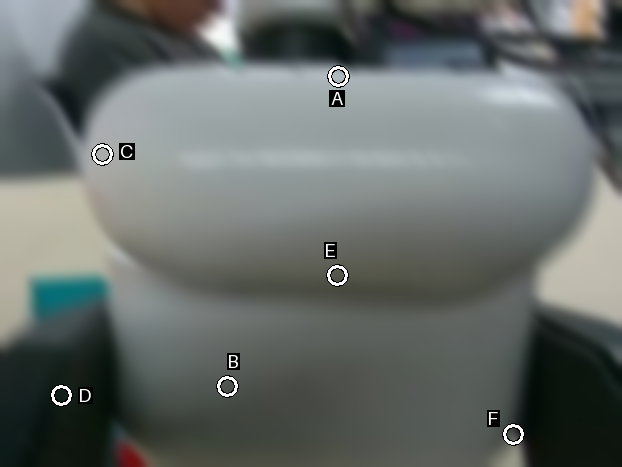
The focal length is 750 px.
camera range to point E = 7.7 centimetres.
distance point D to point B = 2.0 centimetres.
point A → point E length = 2.1 centimetres.
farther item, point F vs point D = Point F.
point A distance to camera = 8.1 centimetres.
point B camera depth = 8.4 centimetres.
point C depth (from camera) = 7.8 centimetres.
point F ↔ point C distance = 5.9 centimetres.
